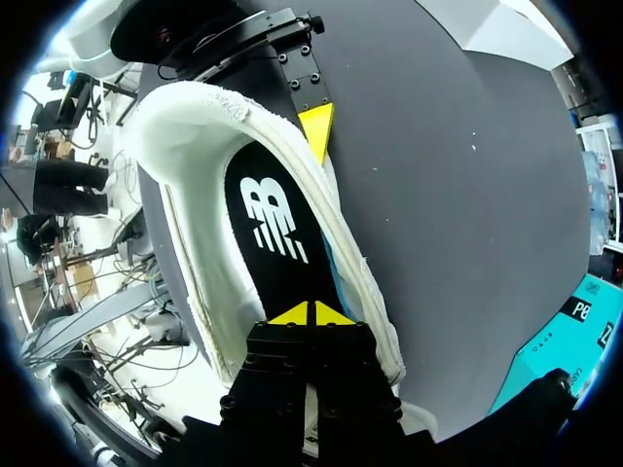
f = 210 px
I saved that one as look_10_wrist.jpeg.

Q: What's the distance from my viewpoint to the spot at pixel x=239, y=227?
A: 11.8cm.
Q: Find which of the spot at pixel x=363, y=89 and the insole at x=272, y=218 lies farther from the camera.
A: The spot at pixel x=363, y=89.
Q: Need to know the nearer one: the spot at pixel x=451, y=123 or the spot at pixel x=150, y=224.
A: The spot at pixel x=451, y=123.
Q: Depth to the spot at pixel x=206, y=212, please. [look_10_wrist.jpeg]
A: 10.3cm.
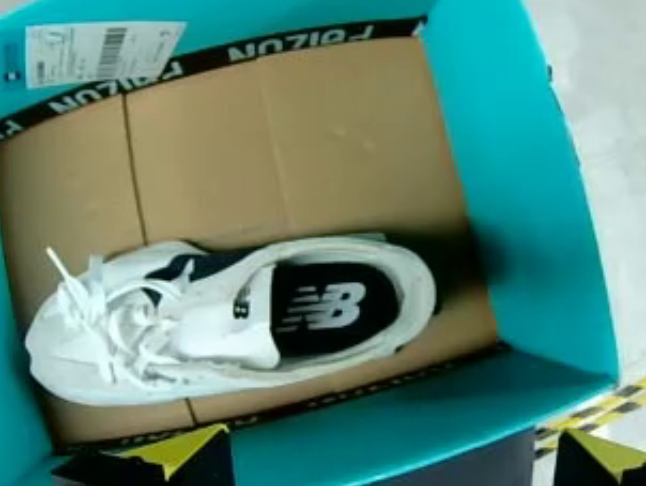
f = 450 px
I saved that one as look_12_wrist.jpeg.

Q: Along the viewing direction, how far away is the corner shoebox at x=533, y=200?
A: 24.8cm.
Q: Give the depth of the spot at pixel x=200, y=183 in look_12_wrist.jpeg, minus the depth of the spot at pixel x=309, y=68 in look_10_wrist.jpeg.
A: 25.2cm.
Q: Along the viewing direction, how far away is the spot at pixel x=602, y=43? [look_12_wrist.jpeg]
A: 125.0cm.
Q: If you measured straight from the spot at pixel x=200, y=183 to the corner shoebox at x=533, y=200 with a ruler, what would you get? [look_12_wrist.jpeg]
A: 24.1cm.
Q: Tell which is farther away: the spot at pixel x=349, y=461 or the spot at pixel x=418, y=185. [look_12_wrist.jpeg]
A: The spot at pixel x=418, y=185.
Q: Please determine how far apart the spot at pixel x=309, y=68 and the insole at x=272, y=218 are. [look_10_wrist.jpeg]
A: 9.1cm.
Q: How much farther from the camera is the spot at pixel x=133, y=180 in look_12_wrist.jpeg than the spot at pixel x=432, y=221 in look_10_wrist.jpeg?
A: 19.5cm.
